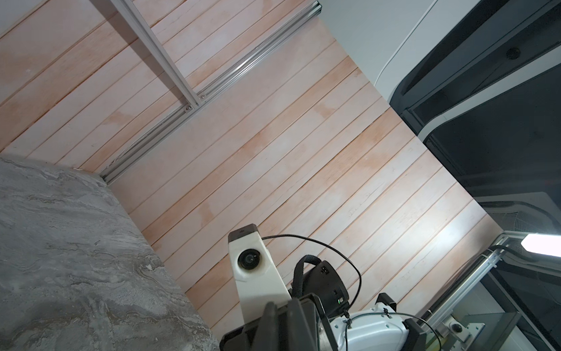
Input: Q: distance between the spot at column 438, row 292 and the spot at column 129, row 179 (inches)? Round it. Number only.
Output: 44
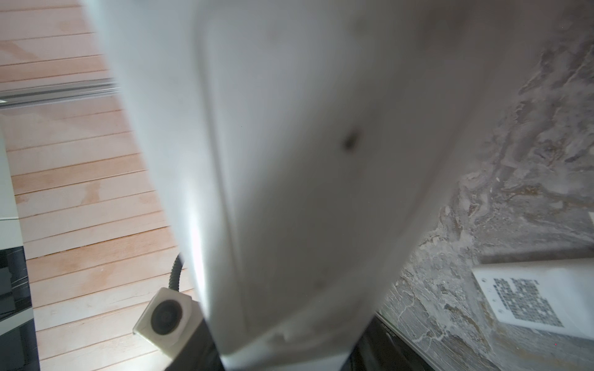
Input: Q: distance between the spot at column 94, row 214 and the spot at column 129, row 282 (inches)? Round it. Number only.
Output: 9
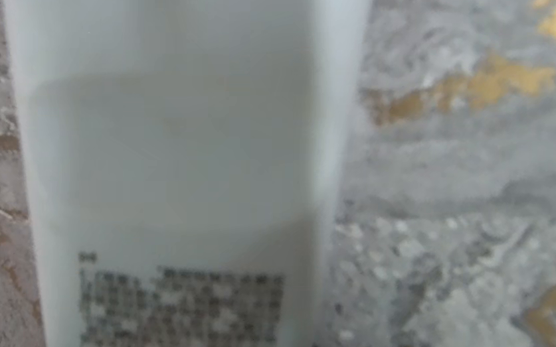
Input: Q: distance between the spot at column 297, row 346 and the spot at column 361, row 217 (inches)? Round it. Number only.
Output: 1
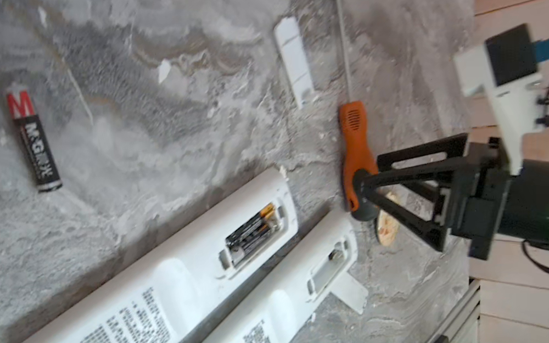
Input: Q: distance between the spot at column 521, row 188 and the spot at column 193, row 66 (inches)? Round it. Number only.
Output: 10
